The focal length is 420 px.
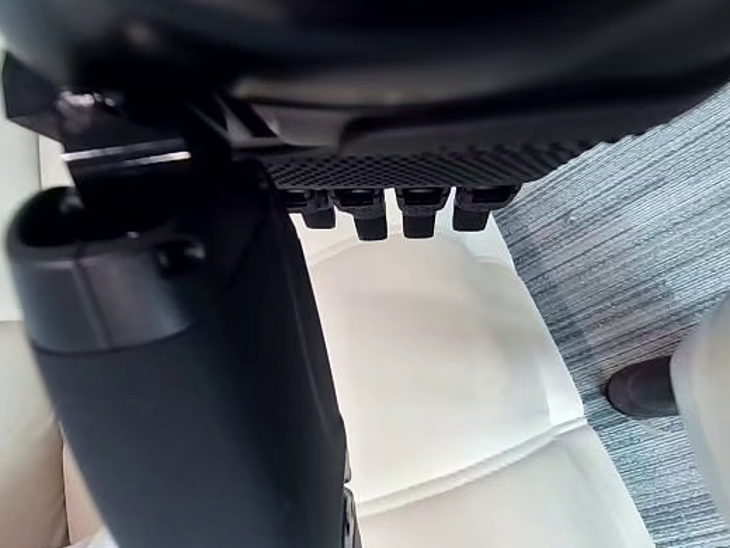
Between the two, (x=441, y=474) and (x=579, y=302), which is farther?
(x=579, y=302)

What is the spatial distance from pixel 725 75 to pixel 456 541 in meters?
0.27

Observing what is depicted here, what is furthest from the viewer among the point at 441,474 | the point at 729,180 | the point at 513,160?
the point at 729,180

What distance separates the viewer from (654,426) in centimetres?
51.7

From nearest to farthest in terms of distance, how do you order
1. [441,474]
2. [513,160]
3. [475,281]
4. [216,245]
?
[216,245]
[513,160]
[441,474]
[475,281]

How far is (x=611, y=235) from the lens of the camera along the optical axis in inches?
22.98

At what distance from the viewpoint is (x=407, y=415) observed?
281 mm

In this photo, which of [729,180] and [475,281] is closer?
[475,281]

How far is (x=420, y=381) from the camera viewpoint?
0.29 metres

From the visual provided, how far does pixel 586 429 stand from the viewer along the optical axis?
1.017ft

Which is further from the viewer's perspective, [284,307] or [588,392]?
[588,392]

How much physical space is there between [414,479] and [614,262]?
46.3cm

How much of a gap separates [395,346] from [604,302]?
413 mm

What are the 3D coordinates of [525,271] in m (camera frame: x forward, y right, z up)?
(0.642, 0.247, 0.003)

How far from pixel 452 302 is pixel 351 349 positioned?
83 millimetres

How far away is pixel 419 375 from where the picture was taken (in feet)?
0.95

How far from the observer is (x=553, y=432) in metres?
0.29

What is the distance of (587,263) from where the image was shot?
595 millimetres

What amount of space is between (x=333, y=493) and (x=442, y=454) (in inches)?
8.79

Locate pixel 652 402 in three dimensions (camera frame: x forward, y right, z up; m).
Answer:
(0.493, 0.345, -0.154)

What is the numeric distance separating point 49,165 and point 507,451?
86.5 cm

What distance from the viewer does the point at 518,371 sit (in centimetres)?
30.3

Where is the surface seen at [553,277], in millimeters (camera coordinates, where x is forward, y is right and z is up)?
(617, 279, -6)
